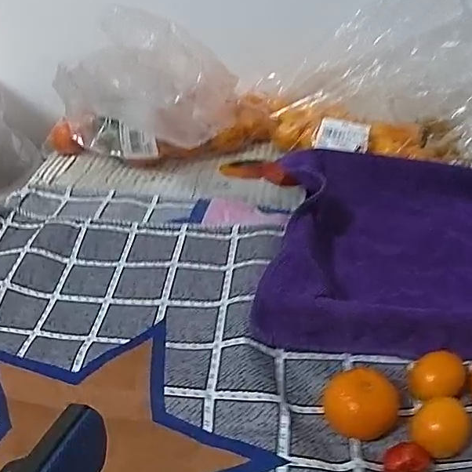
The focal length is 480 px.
If only the left half of the picture were kept, would the large orange at pixel (361, 404) be cropped out?
Yes.

Suppose the large orange at pixel (361, 404) moved straight down the image without any sideways drift. Would it end up in the left half of the frame?
No.

